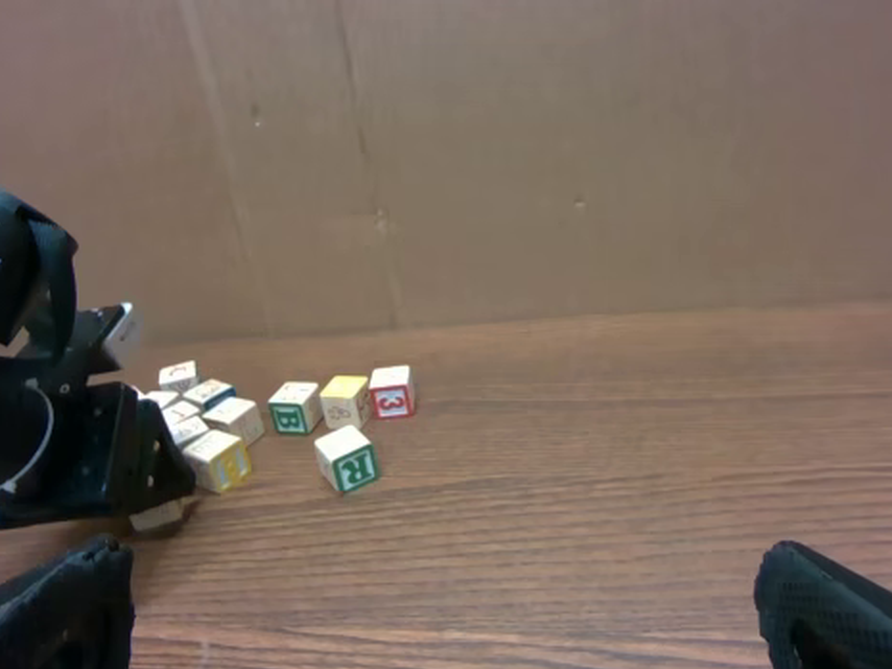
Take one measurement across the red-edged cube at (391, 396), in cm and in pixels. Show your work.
Physical span ≈ 3.9 cm
Edge pixels: (389, 366), (393, 416)
Span in the image = √((393 - 389)² + (416 - 366)²) = 50 px
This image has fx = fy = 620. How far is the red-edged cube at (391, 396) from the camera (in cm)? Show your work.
Distance = focal length · physical span / span in the image = 620 · 3.9 / 50 = 48.4 cm
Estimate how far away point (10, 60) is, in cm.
59.2
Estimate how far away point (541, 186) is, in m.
0.574
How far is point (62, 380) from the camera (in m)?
0.335
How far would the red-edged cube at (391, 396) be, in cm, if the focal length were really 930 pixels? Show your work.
Distance = focal length · physical span / span in the image = 930 · 3.9 / 50 = 72.5 cm
